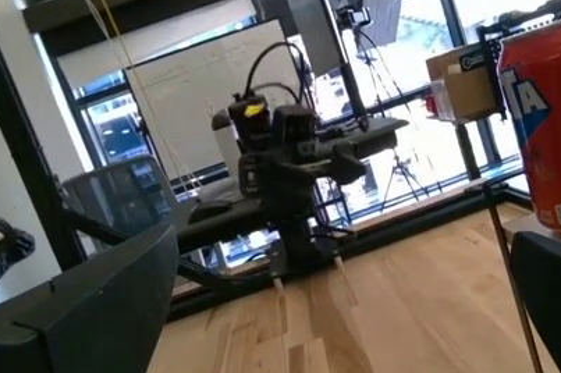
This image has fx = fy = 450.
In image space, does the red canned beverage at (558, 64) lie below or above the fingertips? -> above
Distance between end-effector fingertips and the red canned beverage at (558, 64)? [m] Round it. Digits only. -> 0.19
